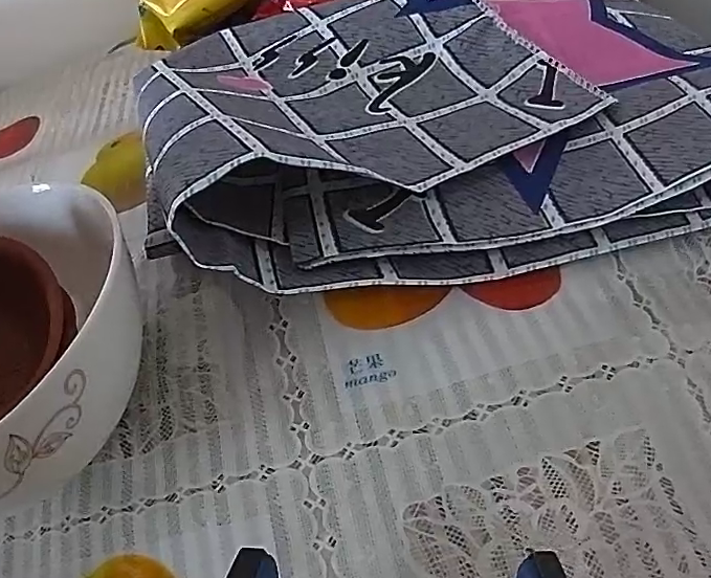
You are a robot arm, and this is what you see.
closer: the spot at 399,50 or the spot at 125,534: spot at 125,534
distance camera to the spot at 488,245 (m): 0.215
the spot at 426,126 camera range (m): 0.253
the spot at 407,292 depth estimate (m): 0.225
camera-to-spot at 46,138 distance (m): 0.379
